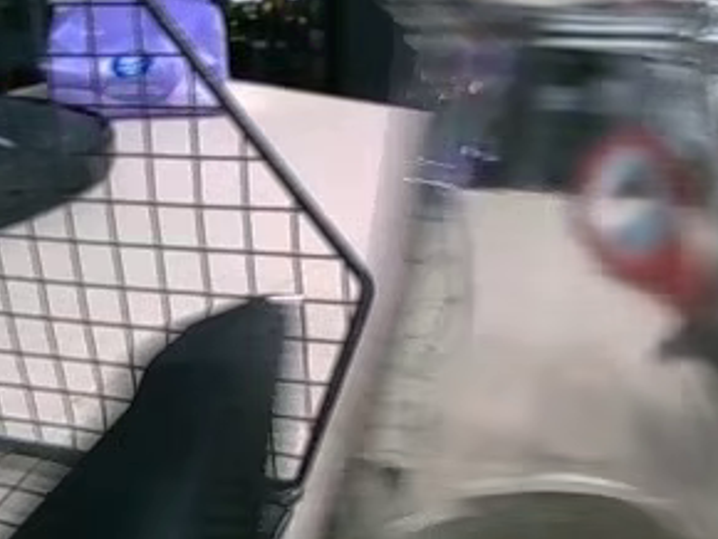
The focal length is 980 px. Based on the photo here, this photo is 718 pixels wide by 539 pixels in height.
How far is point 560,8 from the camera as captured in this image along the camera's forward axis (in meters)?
0.077

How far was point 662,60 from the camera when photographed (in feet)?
0.249

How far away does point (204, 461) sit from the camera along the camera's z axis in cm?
8.1

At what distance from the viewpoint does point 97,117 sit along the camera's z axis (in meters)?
0.542

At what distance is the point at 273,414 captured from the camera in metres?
0.093

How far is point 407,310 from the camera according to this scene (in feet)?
0.282

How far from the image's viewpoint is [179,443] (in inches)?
3.20

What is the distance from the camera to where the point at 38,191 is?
1.569 ft

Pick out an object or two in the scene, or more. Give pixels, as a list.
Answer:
- bottle (580, 406)
